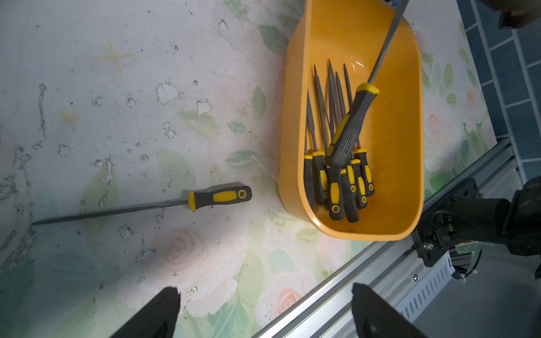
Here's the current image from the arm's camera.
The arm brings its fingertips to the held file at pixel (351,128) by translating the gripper 3.3 inches right, 1.7 inches up and 4.9 inches forward.
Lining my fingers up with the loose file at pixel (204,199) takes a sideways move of 2.2 inches left.
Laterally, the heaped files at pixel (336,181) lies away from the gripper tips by 3.2 inches right.
